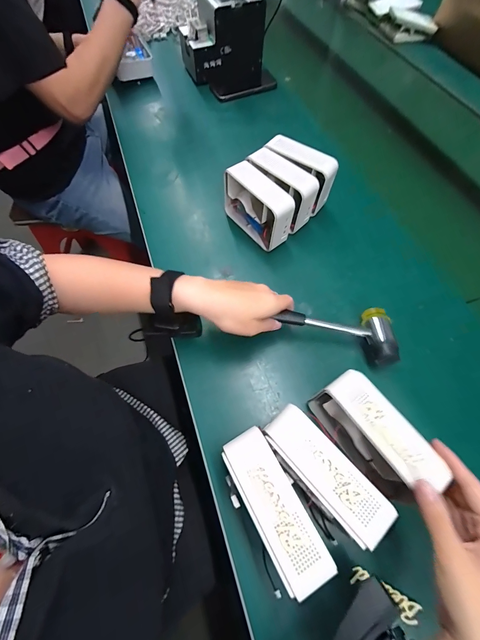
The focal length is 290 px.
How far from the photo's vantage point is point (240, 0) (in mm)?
609

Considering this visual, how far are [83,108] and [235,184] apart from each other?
1.305ft

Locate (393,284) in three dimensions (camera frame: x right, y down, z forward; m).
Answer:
(0.257, -0.064, 0.493)

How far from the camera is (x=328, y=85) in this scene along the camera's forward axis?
0.884 meters

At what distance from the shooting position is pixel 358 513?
0.266 metres

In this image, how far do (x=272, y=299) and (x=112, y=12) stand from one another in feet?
2.210

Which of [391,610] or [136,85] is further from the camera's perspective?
[136,85]

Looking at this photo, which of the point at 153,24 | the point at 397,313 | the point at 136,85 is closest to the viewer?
the point at 397,313

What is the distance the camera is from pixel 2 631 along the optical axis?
0.131 meters

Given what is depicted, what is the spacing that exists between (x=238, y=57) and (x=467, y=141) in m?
0.613

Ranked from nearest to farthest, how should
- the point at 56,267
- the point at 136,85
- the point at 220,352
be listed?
the point at 56,267 < the point at 220,352 < the point at 136,85

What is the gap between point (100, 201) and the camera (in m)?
0.755

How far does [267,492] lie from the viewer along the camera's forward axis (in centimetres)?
26.9

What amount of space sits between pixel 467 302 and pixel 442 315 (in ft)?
0.149

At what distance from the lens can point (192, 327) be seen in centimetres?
37.2

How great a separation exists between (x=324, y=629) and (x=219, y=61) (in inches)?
39.32

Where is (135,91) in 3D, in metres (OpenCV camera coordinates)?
(-0.270, -0.594, 0.684)

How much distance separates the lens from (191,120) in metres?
0.656

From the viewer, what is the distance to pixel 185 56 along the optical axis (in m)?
0.694

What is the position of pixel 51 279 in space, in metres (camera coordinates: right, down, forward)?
(-0.215, -0.048, 0.319)

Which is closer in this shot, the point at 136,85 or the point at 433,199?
the point at 433,199

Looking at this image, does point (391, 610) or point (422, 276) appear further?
point (422, 276)
